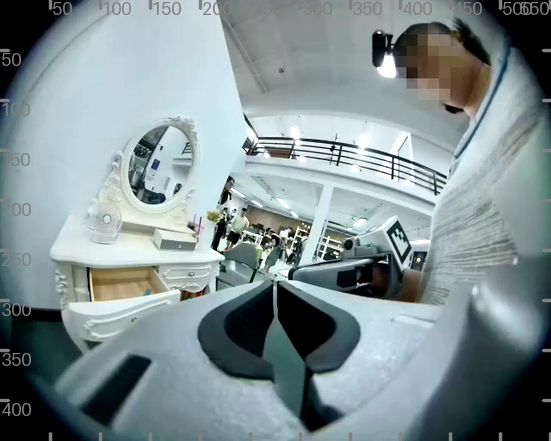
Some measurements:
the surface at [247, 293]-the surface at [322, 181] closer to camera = the surface at [247, 293]
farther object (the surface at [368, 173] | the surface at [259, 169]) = the surface at [259, 169]
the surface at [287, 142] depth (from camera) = 12.7 ft
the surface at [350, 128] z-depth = 11.1 ft
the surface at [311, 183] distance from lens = 10.5 ft
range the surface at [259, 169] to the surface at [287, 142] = 4.4 ft
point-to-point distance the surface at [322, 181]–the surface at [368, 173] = 3.8 ft
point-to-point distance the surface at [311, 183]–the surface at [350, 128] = 8.3 ft
